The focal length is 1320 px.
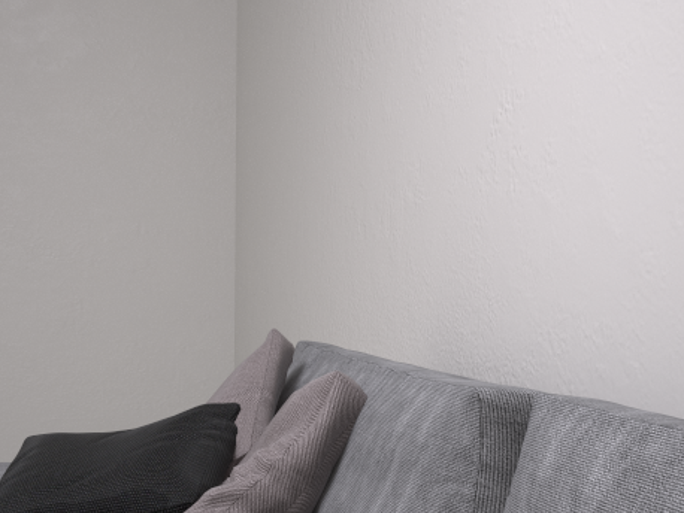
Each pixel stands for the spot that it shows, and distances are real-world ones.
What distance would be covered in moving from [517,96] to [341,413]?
2.37 ft

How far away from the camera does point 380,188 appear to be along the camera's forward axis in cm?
336

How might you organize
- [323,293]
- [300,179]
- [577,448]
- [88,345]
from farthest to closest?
[88,345], [300,179], [323,293], [577,448]

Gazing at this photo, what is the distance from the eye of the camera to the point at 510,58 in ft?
7.84

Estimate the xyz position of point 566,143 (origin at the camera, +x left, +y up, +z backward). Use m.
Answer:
(-0.36, 0.18, -2.11)

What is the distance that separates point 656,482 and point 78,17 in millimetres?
5321

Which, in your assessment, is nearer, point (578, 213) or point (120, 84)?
point (578, 213)

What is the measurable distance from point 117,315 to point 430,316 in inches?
133

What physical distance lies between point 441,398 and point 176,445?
0.73 metres

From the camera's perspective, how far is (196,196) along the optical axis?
20.0ft

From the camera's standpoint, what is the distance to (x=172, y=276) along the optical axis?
19.9 feet

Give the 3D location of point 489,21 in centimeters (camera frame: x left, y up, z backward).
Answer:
(-28, 44, -251)

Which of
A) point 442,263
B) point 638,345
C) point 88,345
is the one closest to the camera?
point 638,345

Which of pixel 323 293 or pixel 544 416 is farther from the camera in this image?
pixel 323 293

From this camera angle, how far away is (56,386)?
595 cm

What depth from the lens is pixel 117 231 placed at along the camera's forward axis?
19.8 ft

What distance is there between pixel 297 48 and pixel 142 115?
167cm

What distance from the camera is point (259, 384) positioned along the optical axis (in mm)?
2441

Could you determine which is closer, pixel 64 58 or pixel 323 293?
pixel 323 293

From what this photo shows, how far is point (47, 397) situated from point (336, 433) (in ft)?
13.8

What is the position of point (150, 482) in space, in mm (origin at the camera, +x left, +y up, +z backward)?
(296, -351, -2061)

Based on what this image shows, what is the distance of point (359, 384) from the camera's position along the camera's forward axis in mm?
2082

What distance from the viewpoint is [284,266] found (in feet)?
15.7
